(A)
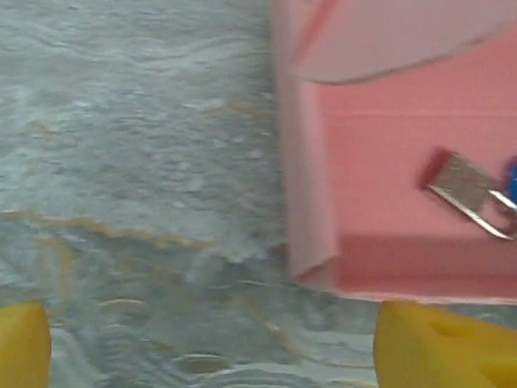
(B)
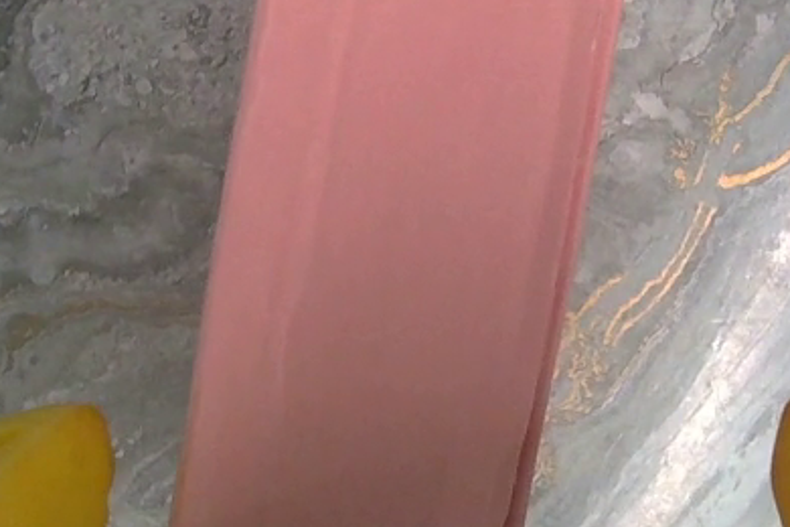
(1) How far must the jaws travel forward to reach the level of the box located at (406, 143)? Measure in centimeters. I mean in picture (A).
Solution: 10.3 cm or so.
